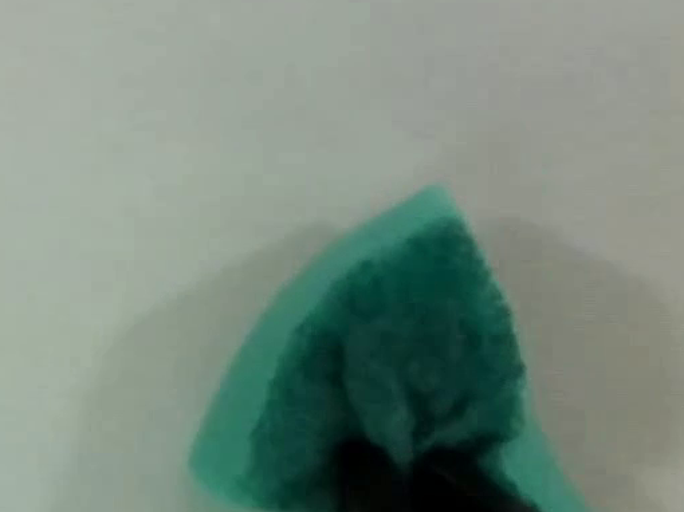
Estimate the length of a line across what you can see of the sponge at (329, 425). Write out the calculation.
Real span ≈ 6.0 cm
Edge pixels: (196, 478), (522, 350)
Span in the image = sqrt((522 - 196)^2 + (478 - 350)^2) = 350 px
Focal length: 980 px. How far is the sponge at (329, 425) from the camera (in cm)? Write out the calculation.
Distance from the camera = focal length * real span / span in the image = 980 * 6.0 / 350 = 16.8 cm
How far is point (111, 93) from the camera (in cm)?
16.5
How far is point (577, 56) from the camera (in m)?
0.169
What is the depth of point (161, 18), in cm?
16.3
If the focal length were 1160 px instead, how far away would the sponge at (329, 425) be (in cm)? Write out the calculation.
Distance from the camera = focal length * real span / span in the image = 1160 * 6.0 / 350 = 19.9 cm
